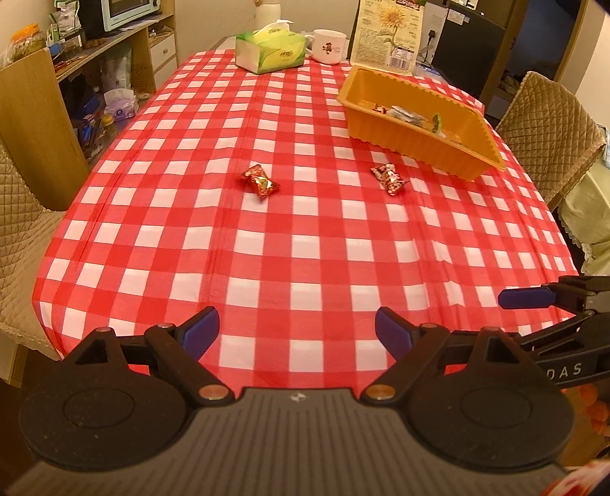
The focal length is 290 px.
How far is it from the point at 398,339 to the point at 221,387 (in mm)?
77

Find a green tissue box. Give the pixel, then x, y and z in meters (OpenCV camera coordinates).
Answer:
(269, 52), at (-0.059, -0.397, 0.501)

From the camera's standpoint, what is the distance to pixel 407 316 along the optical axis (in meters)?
0.25

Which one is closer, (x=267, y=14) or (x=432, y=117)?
(x=432, y=117)

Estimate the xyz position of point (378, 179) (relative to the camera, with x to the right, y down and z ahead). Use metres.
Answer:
(0.107, -0.082, 0.362)

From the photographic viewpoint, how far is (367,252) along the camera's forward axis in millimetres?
290

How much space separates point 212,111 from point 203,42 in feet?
3.79

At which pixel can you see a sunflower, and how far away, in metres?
(388,36), 0.593 metres

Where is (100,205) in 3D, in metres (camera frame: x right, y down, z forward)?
(-0.243, -0.044, 0.286)

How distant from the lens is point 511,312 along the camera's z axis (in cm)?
26.0

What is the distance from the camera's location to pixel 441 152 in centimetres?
36.4

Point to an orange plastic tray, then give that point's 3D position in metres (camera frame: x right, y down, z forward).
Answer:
(410, 143), at (0.164, -0.143, 0.376)

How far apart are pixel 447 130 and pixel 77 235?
640mm

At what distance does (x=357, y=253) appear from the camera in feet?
0.94

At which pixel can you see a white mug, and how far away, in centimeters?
(328,47), 57.6 centimeters

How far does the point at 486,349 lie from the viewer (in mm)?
70

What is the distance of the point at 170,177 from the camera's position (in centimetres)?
32.4

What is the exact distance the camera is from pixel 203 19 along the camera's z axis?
1.05 metres

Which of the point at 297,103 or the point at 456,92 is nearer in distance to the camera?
the point at 297,103

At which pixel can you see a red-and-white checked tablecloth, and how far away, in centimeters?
(305,244), 28.8 centimeters

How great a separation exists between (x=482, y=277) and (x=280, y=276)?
0.781 feet

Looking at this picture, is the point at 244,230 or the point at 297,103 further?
the point at 297,103
